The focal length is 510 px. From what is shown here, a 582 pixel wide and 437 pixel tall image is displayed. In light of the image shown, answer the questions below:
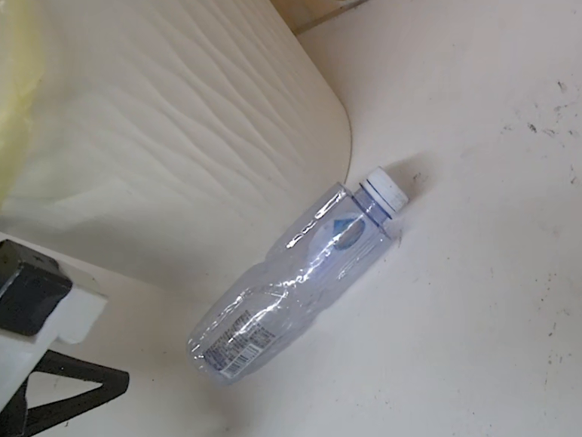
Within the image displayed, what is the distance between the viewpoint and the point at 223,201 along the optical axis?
0.361 metres

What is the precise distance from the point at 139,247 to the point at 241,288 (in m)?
0.067

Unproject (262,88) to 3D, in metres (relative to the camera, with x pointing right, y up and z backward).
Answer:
(-0.013, 0.079, -0.358)

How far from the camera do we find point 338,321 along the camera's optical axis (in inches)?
14.79

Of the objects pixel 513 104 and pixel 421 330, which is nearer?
pixel 421 330

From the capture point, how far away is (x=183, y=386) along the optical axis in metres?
0.445

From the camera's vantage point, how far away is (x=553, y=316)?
275 millimetres

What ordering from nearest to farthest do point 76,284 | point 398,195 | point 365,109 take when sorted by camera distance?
point 76,284 < point 398,195 < point 365,109

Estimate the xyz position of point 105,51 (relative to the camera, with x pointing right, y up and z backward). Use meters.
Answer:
(-0.083, 0.074, -0.288)

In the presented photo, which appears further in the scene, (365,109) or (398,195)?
(365,109)

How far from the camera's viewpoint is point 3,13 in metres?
0.259

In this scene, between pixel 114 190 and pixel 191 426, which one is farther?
pixel 191 426

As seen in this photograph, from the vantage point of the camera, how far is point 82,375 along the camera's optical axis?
1.150ft

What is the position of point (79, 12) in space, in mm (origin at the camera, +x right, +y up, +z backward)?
(-90, 87, -277)

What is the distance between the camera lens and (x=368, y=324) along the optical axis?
0.358 m

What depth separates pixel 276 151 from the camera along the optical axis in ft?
1.220

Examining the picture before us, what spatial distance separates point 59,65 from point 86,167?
0.168ft

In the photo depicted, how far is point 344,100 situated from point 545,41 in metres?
0.187

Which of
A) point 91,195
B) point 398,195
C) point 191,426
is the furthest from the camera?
point 191,426

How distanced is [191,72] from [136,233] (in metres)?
0.099

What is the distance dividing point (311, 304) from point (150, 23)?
18.7 centimetres

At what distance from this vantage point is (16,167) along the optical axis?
0.285m

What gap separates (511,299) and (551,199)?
0.070 m
